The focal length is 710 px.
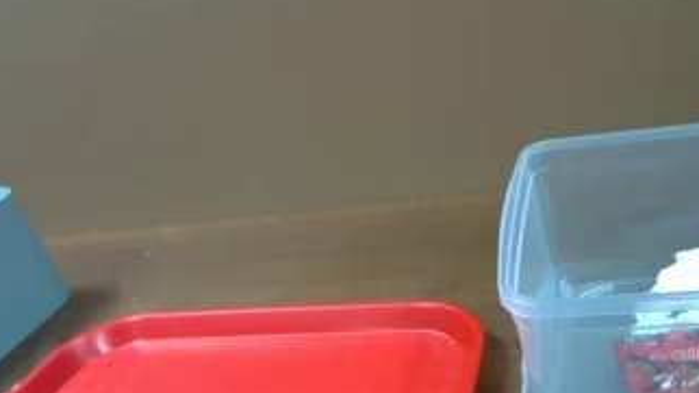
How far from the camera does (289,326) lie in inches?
19.23

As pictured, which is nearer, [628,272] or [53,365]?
[628,272]

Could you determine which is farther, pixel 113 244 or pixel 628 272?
pixel 113 244

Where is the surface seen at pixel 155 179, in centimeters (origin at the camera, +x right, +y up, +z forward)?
(-18.2, 1.7, 72.2)

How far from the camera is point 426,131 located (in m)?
0.62

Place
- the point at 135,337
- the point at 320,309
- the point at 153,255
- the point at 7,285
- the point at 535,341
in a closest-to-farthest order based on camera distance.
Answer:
the point at 535,341, the point at 320,309, the point at 135,337, the point at 7,285, the point at 153,255

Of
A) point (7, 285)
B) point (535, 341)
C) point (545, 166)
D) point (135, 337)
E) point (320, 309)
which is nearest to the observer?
point (535, 341)

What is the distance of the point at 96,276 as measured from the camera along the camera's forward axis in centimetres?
66.3

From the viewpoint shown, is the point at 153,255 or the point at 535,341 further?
the point at 153,255

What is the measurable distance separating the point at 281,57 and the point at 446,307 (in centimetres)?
28.6

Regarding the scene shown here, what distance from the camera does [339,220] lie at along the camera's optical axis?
2.128 feet

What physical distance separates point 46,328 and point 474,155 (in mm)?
370

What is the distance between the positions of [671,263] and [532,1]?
0.765 ft

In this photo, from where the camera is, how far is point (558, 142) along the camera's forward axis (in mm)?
419

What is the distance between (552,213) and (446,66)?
0.19 meters

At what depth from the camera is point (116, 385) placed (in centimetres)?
49.0

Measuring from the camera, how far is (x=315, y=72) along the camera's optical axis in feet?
2.04

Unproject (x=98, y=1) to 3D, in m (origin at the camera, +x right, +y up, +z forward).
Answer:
(-0.210, 0.168, 0.651)

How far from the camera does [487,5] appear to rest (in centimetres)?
55.1

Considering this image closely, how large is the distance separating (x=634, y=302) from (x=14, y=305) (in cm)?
48.2

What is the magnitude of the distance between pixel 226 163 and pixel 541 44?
314 mm

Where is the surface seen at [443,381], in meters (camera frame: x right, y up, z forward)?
(0.055, -0.107, 0.403)

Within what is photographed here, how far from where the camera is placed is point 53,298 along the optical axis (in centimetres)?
61.2
